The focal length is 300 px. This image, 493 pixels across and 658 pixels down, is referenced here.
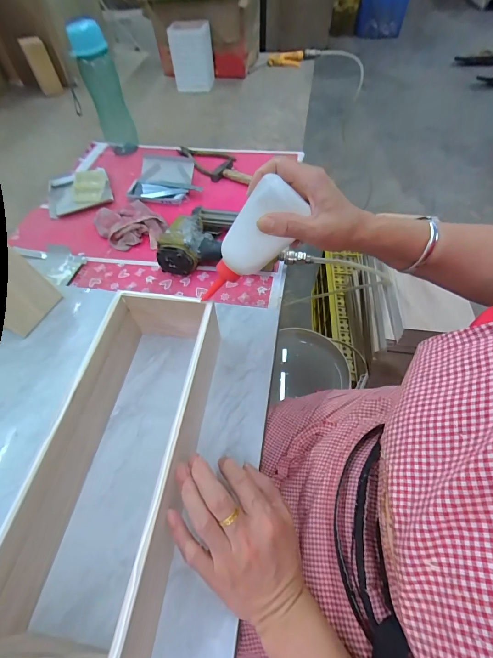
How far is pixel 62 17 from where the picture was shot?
0.98m

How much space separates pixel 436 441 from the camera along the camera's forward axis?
0.605 feet

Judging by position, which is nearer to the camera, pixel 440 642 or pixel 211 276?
pixel 440 642

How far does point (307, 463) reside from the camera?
1.266ft

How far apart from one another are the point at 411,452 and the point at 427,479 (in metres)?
0.02

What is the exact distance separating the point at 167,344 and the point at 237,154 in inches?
22.95

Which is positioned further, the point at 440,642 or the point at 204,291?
the point at 204,291

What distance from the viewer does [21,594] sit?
275 millimetres

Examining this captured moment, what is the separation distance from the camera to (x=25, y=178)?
0.84 m

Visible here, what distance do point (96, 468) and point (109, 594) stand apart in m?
0.12

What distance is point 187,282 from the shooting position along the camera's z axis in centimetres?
52.6

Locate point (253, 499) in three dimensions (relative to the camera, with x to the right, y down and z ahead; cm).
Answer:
(0.6, 15.4, 27.5)

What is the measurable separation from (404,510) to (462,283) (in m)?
0.27

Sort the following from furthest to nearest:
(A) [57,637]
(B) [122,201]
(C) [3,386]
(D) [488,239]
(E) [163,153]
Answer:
1. (E) [163,153]
2. (B) [122,201]
3. (C) [3,386]
4. (D) [488,239]
5. (A) [57,637]

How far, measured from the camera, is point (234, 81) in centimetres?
105.4

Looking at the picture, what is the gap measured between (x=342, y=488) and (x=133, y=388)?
0.921ft

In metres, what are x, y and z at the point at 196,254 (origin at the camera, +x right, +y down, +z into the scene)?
(-0.082, -0.122, 0.503)

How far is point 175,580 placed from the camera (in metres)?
0.29

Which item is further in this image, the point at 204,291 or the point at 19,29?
the point at 19,29

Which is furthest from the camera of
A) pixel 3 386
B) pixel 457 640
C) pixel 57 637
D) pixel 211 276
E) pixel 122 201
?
pixel 122 201

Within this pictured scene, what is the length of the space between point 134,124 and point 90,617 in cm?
94.6

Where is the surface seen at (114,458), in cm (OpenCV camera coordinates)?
(-15.5, 15.2, 35.7)

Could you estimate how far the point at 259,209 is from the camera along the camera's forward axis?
0.986 feet
